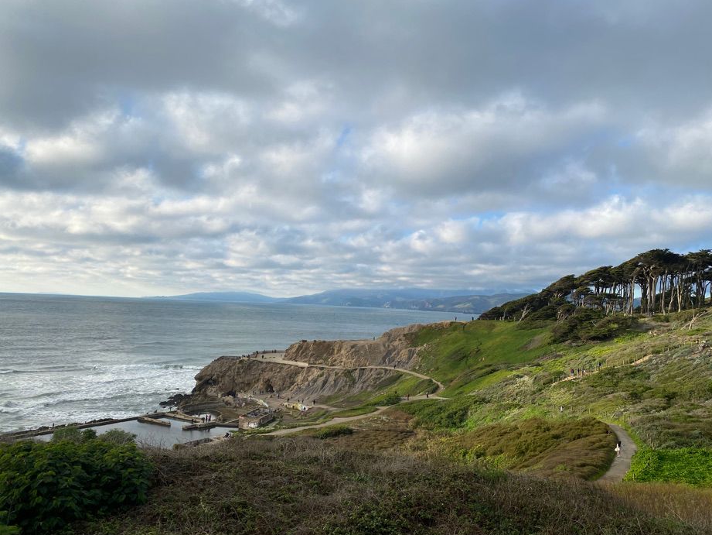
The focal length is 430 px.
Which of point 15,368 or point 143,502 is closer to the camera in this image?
point 143,502

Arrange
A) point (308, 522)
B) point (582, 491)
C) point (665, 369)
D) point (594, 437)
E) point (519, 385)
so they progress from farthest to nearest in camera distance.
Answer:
point (519, 385)
point (665, 369)
point (594, 437)
point (582, 491)
point (308, 522)

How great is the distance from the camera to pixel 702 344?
3126 centimetres

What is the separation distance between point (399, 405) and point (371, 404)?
650 cm

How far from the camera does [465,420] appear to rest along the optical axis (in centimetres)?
3482

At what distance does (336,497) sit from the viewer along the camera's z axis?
935 centimetres

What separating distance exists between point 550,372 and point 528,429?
18.6 m

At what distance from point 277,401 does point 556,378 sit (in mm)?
44530

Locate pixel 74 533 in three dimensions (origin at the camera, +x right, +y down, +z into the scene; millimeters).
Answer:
(-4956, 4698, 7924)

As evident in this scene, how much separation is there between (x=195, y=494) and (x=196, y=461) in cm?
200

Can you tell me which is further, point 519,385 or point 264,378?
point 264,378

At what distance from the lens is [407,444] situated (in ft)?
89.4

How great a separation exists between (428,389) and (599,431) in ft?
121

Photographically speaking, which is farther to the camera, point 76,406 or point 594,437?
point 76,406

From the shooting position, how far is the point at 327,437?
3143cm

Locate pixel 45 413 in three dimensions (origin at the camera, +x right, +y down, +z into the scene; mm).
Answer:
(-37661, 17710, 54445)

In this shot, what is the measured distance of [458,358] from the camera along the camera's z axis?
66731 millimetres

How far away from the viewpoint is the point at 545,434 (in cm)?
2083

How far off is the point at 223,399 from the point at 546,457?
61.5m

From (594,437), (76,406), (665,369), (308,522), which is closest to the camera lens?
(308,522)

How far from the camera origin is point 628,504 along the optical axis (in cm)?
968

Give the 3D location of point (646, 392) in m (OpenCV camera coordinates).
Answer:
(17.33, 7.48, 25.31)

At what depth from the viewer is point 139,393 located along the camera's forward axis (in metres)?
69.0
